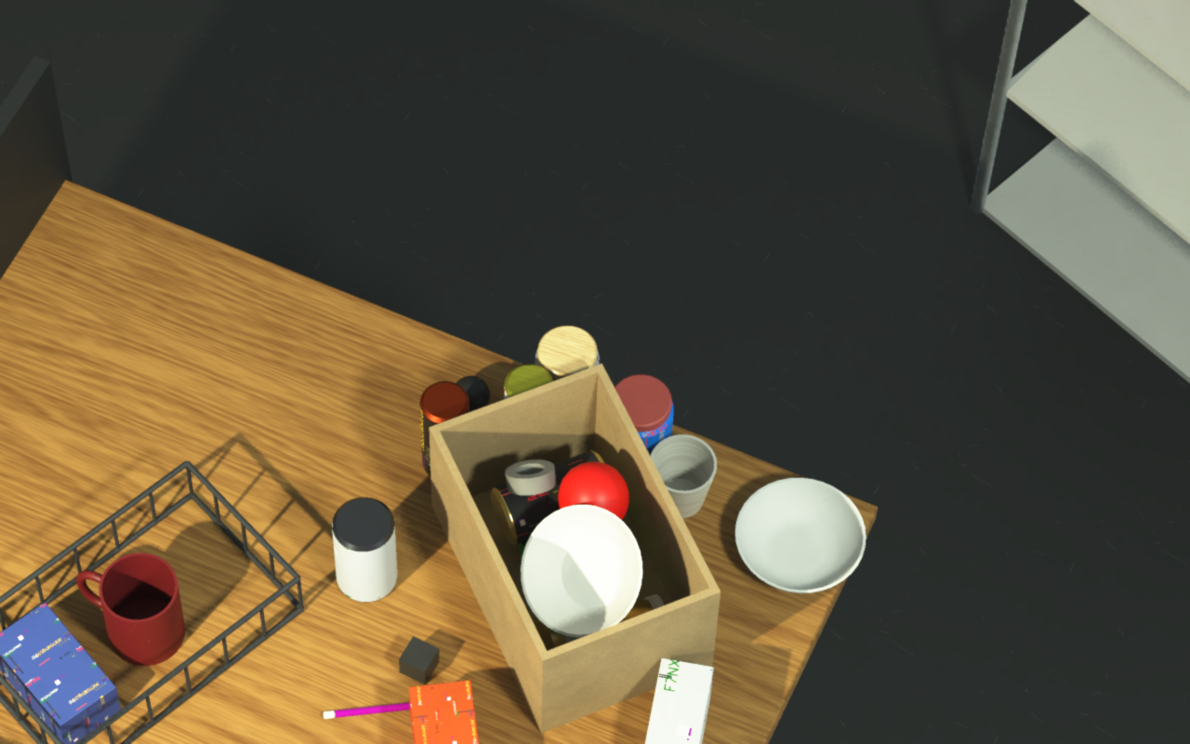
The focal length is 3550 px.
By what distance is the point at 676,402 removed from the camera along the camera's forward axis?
187.12 inches

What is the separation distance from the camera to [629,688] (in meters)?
3.76

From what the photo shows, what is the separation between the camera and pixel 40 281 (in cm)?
403.9

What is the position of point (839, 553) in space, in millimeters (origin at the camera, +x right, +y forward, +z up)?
(267, 3867, -198)

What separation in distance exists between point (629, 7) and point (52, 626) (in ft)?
5.53

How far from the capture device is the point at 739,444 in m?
4.72

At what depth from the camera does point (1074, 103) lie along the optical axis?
467.2 centimetres

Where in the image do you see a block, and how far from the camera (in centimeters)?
(418, 660), 376.4 centimeters

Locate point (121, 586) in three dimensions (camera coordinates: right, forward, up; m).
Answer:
(-0.505, 3.783, -0.228)

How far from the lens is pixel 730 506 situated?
390.6cm

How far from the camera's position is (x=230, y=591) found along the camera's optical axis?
3.84 meters

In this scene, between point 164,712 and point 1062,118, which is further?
point 1062,118

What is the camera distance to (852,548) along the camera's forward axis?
3.86 m

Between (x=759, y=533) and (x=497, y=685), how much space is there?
0.34 metres

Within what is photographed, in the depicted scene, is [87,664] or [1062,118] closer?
[87,664]

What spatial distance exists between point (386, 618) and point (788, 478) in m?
0.47

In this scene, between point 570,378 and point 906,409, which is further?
point 906,409

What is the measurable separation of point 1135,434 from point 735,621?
1.09 metres
